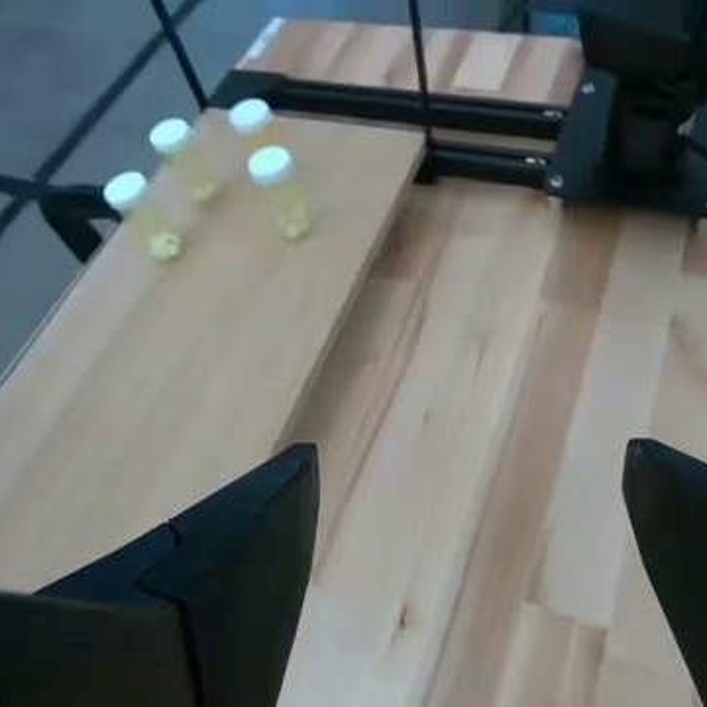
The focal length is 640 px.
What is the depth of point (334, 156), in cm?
47.4
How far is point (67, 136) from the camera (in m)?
2.06
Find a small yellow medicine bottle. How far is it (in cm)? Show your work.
Position in the image: (124, 193)
Opposite edges: (114, 177), (180, 252)
Size in the image = √((180 - 114)² + (252 - 177)²) = 100 px
Actual size ≈ 6.4 cm
Distance from the camera = focal length × actual size / size in the image = 640 × 6.4 / 100 = 41.0 cm
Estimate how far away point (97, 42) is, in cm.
234.5
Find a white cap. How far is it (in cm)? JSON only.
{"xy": [270, 160], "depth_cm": 38.6}
